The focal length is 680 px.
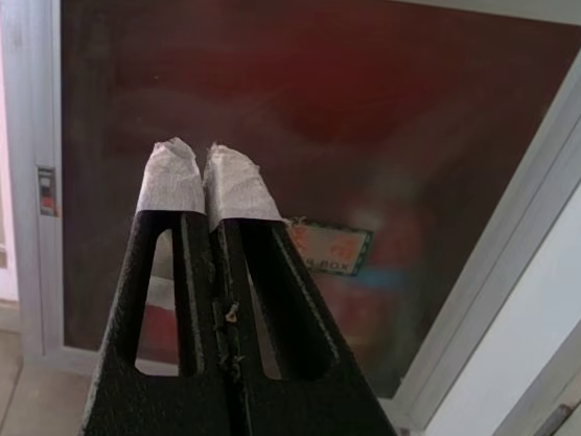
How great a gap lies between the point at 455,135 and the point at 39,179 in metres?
0.51

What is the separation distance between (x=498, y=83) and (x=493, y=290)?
0.902 feet

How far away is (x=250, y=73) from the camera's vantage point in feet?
2.44

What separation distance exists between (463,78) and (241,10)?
0.786 ft

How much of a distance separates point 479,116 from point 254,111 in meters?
0.24

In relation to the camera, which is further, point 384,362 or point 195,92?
point 384,362

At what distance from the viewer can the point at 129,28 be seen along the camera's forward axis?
70.7 centimetres

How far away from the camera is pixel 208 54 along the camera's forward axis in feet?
2.39

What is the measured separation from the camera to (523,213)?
82.7 centimetres

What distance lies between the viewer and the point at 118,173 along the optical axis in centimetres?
83.3

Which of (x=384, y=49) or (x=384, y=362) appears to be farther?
(x=384, y=362)

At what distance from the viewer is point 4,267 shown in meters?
1.20

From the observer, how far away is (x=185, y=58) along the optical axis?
730mm

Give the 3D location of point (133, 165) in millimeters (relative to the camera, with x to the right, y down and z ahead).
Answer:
(-200, -67, 832)

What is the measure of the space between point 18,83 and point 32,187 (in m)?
0.16

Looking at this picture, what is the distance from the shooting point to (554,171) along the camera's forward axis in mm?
784

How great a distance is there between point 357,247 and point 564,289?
233 mm

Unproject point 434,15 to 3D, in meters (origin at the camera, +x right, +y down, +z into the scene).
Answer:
(0.136, -0.201, 0.702)

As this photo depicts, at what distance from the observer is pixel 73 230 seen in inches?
35.25

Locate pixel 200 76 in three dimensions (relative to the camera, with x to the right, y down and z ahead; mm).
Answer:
(-102, -158, 745)
